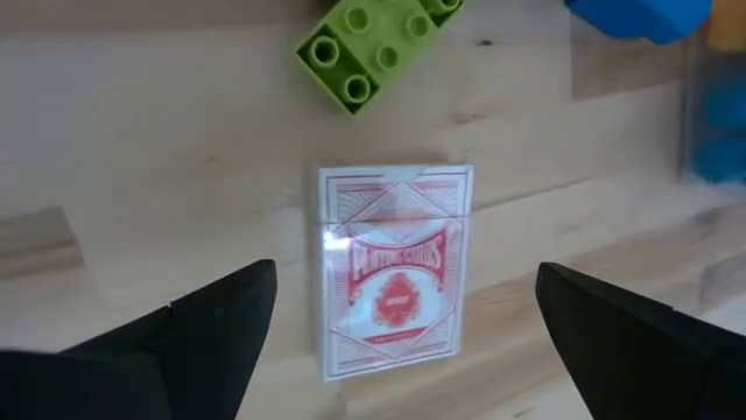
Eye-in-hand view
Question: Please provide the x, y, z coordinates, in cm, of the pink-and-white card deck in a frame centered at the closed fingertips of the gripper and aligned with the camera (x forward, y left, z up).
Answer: (7.0, -0.1, -0.8)

